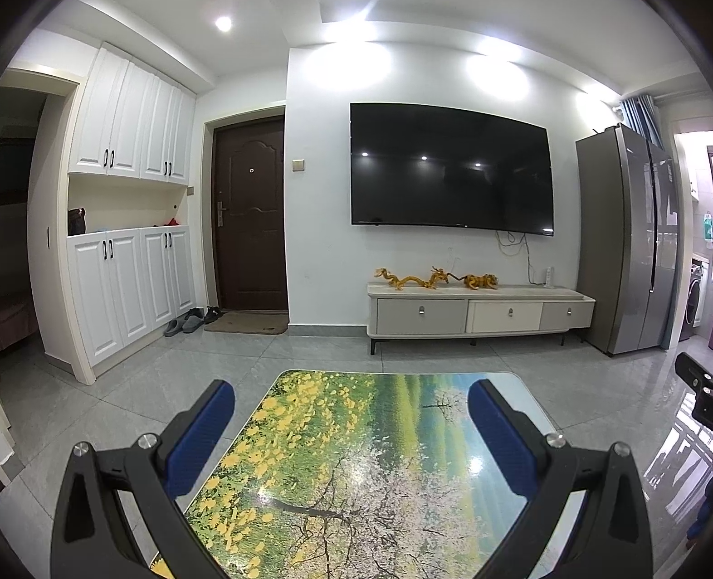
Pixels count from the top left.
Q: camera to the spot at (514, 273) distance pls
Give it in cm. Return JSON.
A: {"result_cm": 190}
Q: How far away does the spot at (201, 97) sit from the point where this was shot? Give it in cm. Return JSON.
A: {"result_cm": 204}
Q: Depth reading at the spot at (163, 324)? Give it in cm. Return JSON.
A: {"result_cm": 199}
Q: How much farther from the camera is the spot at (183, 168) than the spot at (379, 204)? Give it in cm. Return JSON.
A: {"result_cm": 35}
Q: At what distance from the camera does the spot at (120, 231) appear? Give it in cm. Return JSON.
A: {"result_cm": 144}
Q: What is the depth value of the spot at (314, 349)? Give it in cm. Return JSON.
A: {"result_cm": 184}
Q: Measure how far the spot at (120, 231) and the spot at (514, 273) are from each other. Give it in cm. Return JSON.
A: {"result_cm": 295}
